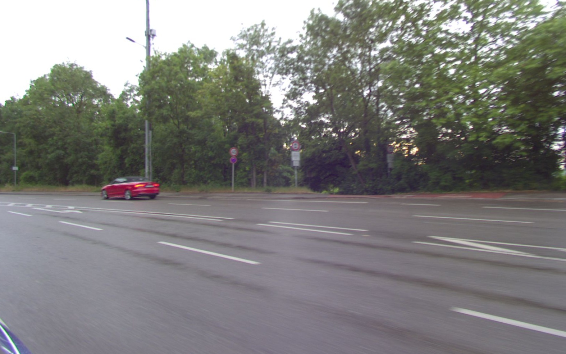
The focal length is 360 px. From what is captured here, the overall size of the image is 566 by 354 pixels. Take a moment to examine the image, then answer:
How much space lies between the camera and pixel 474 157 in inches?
726

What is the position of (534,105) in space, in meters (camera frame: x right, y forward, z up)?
(11.64, 16.09, 3.20)

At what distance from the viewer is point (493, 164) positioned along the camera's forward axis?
747 inches

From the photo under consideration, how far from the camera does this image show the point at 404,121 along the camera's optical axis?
23.2 meters

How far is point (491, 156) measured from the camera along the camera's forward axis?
17794mm

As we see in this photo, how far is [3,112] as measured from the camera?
5653 centimetres

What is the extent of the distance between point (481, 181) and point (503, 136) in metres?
3.52

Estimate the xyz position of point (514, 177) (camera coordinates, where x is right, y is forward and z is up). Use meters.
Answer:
(12.10, 18.38, -0.03)

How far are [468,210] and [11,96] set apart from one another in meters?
73.2

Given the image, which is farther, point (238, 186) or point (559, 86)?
point (238, 186)

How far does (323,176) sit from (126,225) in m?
24.9

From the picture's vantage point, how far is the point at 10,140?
58.3 meters

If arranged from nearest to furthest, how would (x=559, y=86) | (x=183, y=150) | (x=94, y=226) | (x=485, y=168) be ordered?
(x=94, y=226), (x=559, y=86), (x=485, y=168), (x=183, y=150)

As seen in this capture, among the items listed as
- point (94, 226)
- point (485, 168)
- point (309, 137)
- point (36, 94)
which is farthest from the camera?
point (36, 94)

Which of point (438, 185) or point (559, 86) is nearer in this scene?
point (559, 86)

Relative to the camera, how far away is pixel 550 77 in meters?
15.4

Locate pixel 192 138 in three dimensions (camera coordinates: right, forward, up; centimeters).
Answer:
(-730, 2932, 304)

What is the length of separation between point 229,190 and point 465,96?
16060 mm

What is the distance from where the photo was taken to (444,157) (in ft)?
66.0

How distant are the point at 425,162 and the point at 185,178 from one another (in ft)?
57.3

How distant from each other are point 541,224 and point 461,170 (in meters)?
11.7

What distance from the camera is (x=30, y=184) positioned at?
50.6m

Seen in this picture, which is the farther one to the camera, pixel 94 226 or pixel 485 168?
pixel 485 168
